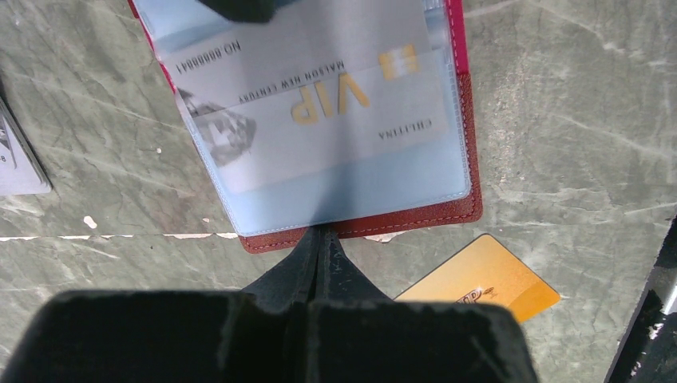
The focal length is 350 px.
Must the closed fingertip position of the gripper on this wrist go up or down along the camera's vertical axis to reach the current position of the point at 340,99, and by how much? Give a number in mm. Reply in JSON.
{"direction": "up", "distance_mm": 49}

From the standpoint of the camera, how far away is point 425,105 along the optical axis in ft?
0.373

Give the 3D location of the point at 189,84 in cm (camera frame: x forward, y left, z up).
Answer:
(11.7, 5.0, 3.7)

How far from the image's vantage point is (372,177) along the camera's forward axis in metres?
0.126

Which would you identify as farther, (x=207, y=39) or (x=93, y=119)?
(x=93, y=119)

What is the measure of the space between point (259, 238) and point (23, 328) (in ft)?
0.604

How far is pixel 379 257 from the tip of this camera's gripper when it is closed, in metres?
0.029

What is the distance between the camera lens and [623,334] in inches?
6.50

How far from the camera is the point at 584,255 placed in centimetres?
14.6

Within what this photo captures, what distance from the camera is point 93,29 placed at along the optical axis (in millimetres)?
123

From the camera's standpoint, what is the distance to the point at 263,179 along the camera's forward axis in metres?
0.131

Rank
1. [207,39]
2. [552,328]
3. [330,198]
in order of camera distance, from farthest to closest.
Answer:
[552,328]
[330,198]
[207,39]

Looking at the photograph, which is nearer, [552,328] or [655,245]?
[655,245]

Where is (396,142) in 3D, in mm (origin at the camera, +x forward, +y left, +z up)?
(120, -20, 18)

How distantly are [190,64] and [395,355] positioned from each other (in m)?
0.114

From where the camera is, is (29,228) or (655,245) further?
(29,228)

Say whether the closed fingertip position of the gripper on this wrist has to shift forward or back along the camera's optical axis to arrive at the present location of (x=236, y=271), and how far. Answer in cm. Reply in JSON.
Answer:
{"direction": "forward", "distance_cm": 2.2}

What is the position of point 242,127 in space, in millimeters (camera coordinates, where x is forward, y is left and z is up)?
(122, 34, 24)

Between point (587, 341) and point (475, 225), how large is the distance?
9.3 cm

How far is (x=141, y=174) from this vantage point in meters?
0.150

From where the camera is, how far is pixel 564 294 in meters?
0.157

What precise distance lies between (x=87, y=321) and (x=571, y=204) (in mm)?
156

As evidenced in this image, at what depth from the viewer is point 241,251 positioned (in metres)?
0.165

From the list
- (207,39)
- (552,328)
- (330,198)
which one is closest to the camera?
(207,39)

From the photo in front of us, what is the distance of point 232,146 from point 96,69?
0.200 feet

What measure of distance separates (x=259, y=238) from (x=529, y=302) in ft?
0.424

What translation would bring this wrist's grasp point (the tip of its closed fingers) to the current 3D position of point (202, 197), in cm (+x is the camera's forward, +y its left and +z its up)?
(0.3, 5.4, 1.6)
